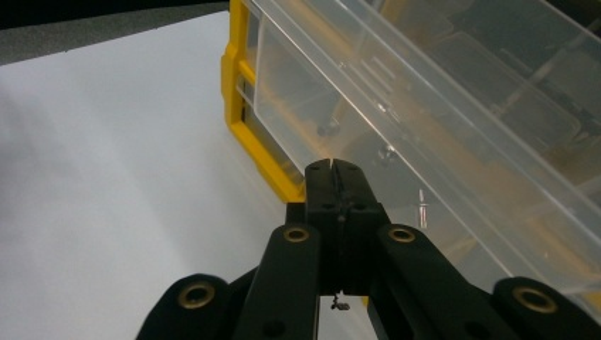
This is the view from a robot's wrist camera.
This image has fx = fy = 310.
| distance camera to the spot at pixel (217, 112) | 0.409 meters |
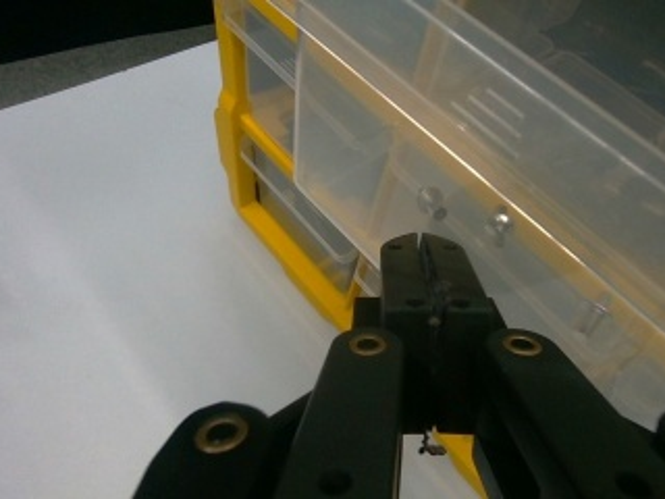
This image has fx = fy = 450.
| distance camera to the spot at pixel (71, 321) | 0.340 meters |
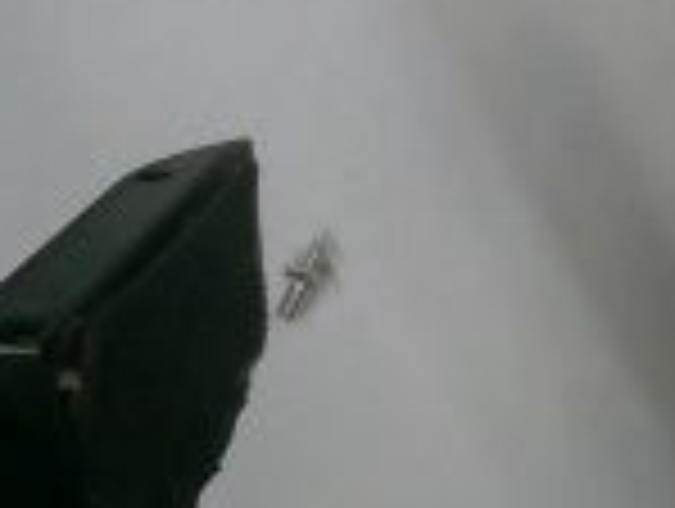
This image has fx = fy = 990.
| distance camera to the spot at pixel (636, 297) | 0.200 meters |
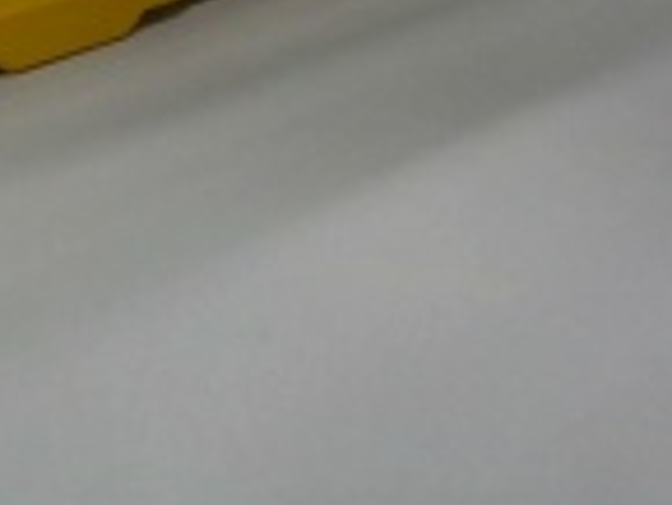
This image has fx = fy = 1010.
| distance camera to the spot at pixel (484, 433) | 0.236 meters |
